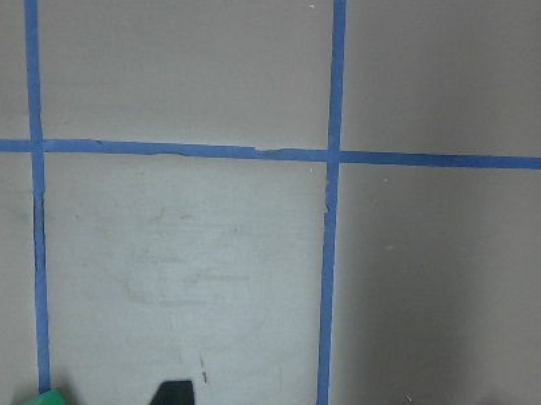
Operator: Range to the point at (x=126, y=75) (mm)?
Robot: 513
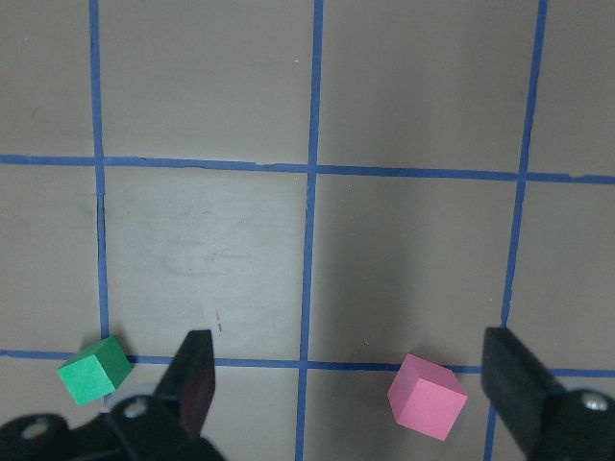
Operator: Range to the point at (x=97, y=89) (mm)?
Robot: 487
